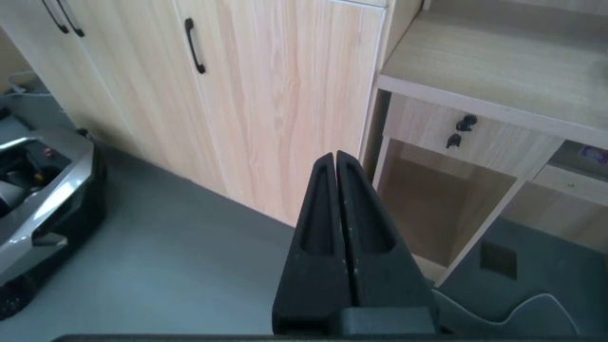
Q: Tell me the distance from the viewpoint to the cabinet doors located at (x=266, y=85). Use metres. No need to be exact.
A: Close to 0.66 metres.
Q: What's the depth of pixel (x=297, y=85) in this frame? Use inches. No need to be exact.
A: 25 inches.
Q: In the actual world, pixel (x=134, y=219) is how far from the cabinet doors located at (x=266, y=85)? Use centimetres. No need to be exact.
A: I get 72 centimetres.
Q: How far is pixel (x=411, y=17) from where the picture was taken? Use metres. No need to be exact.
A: 0.65 metres.
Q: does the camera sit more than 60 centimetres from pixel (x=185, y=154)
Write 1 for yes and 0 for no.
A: 1
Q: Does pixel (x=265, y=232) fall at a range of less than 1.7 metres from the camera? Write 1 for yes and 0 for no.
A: 1
